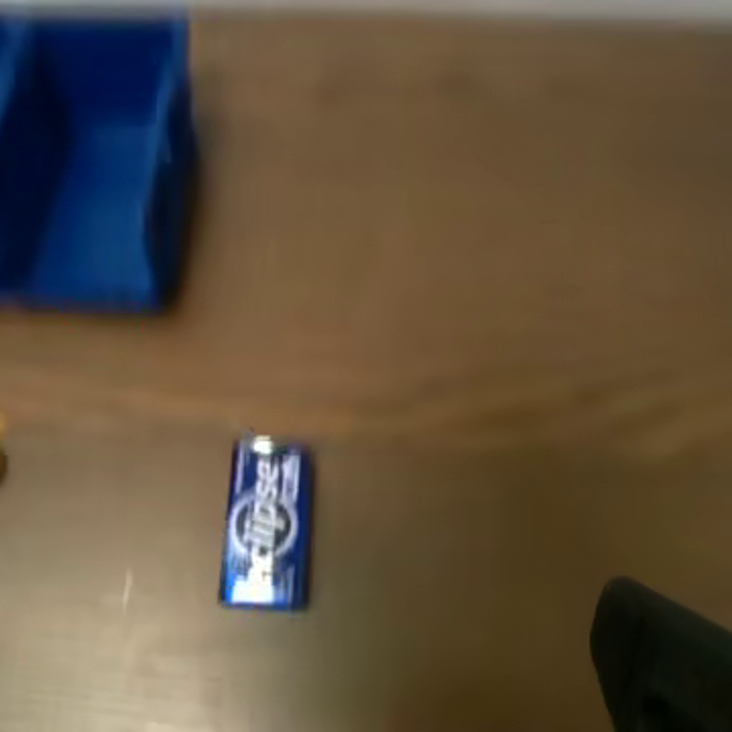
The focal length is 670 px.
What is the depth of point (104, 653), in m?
0.308
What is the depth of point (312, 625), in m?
0.312
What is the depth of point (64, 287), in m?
0.362
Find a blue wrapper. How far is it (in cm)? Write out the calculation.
Location: (267, 541)
Endpoints: (261, 606), (274, 442)
Size in pixels = sqrt((274 - 261)^2 + (606 - 442)^2) = 165 px
Physical size ≈ 7.6 cm
Depth = focal length * physical size / size in pixels = 670 * 7.6 / 165 = 30.9 cm
